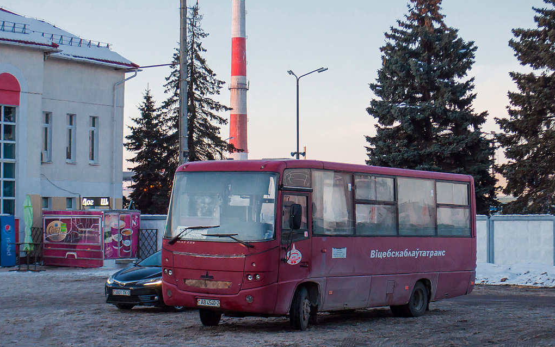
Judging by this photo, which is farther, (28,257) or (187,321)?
(28,257)

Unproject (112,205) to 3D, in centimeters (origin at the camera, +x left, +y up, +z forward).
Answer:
(817, -159, 3701)

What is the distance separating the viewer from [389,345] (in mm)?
10713

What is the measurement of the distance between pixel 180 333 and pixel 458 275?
715cm

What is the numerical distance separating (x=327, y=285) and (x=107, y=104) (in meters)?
26.4

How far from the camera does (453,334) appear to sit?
39.1 feet

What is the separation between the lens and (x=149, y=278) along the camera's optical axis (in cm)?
1517

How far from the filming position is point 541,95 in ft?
119

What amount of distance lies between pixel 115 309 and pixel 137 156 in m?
42.8

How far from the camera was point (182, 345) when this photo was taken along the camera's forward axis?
10.5 m

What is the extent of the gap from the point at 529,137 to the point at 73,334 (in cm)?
3077

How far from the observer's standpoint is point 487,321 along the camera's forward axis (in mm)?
13588

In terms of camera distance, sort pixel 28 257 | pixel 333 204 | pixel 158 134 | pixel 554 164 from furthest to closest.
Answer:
pixel 158 134 > pixel 554 164 > pixel 28 257 > pixel 333 204

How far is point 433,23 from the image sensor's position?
4022 centimetres

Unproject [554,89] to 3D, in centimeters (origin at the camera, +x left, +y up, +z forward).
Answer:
(-1379, 418, 3692)

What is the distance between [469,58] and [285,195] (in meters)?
29.9

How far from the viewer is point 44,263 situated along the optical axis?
105ft

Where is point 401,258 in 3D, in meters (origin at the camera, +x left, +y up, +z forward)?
(-2.44, -1.67, 14.59)

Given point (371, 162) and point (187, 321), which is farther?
point (371, 162)

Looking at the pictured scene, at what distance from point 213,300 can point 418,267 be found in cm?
505

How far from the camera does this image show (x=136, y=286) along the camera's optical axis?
49.0 feet

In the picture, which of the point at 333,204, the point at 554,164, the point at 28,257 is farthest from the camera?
the point at 554,164

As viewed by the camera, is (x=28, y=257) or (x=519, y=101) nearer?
(x=28, y=257)
